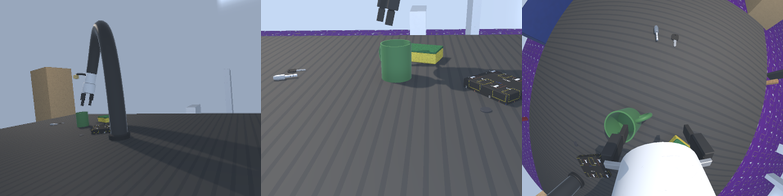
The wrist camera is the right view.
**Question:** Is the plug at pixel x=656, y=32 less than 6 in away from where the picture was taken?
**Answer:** Nope.

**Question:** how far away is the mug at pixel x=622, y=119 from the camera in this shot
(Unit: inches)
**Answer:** 11.8

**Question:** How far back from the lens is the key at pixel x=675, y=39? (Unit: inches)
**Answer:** 11.6

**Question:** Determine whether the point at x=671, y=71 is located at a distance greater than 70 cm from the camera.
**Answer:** Nope.

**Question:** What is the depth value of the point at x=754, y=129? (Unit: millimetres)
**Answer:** 275

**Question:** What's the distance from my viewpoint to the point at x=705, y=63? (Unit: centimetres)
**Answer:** 29.1

